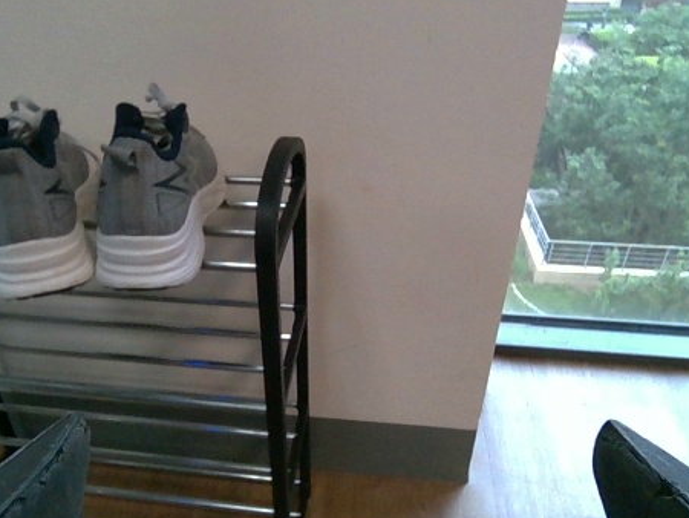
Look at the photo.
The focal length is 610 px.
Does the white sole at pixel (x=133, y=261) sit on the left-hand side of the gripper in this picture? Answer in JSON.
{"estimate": true}
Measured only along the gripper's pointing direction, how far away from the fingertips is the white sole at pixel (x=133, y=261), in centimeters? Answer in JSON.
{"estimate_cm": 34.4}
